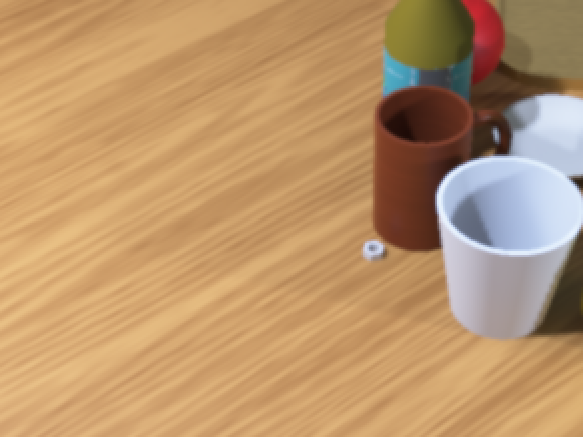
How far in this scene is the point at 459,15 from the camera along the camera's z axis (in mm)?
840

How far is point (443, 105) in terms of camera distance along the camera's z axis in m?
0.842

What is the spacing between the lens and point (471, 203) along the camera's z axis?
802 mm

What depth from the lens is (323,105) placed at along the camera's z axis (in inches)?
38.69

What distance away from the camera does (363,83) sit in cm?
100.2

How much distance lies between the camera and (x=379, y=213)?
0.856 meters

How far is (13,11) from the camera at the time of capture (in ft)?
3.613
